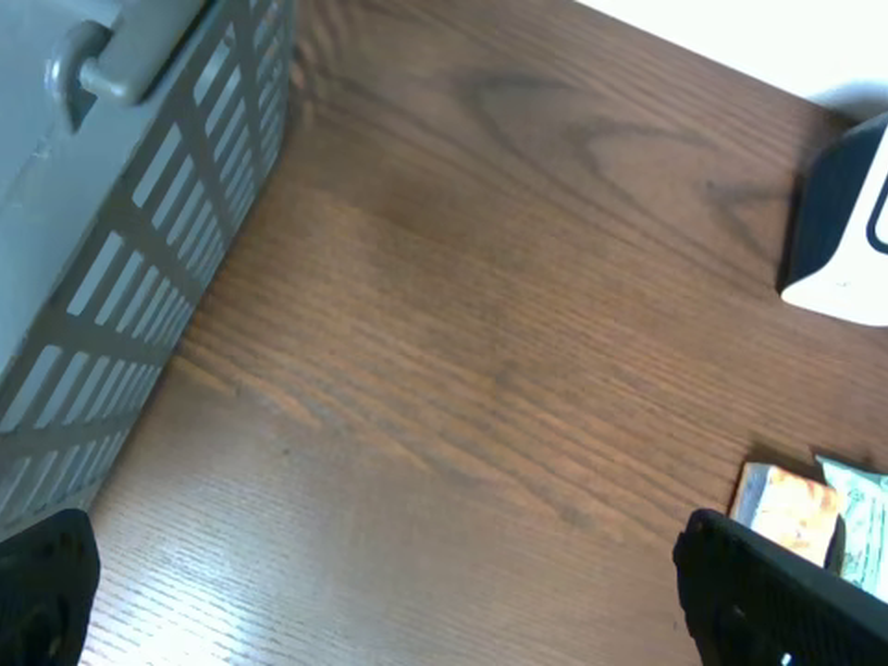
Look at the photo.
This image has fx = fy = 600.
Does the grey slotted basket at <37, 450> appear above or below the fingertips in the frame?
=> above
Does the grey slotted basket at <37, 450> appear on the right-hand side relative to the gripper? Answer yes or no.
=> no
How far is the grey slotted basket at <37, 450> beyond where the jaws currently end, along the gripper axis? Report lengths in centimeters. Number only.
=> 9
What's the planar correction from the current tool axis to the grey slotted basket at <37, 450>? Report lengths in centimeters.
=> left: 11, down: 5
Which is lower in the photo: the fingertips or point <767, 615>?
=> point <767, 615>
